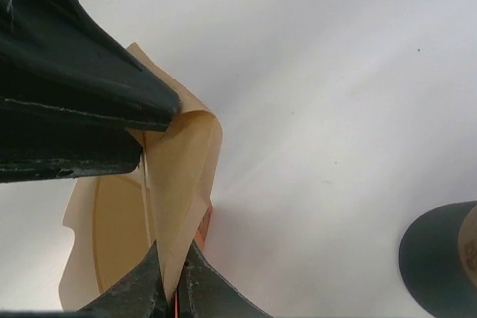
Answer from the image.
Q1. The distance from the gripper fingertips to the thin brown paper sheet at [180, 155] is what?
A1. About 2.1in from the thin brown paper sheet at [180, 155].

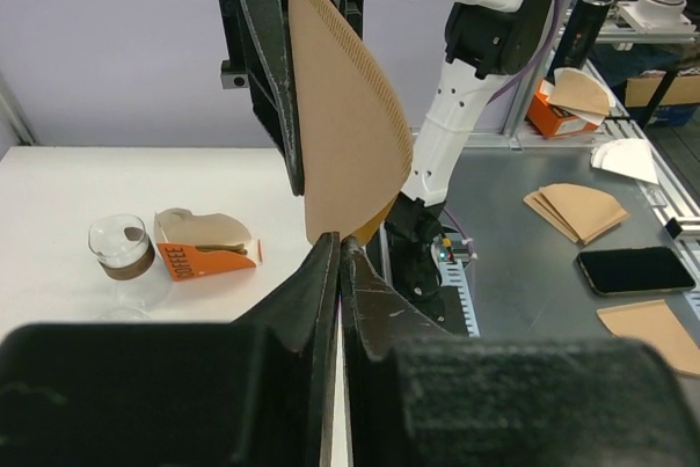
Q2. The distance from the gripper fingertips to the tan paper filter at [356, 136] is what?
A2. About 1.5in from the tan paper filter at [356, 136].

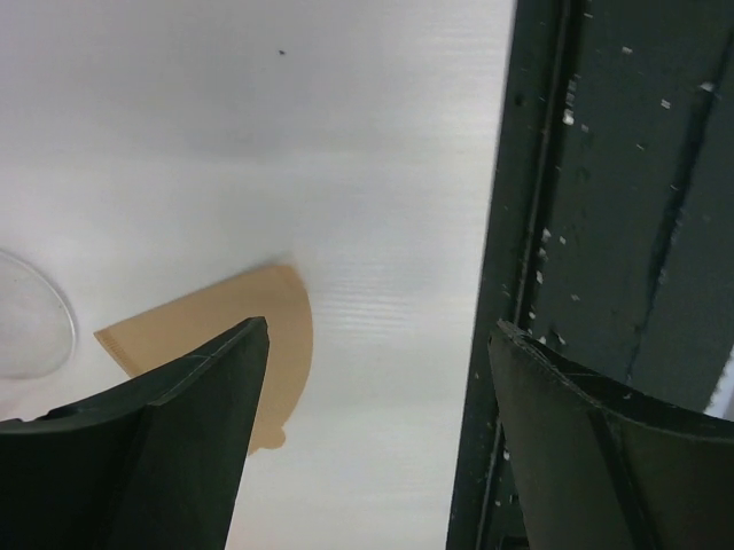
Q3. The distance from the gripper fingertips to the brown paper coffee filter is what?
A3. About 5.9in from the brown paper coffee filter.

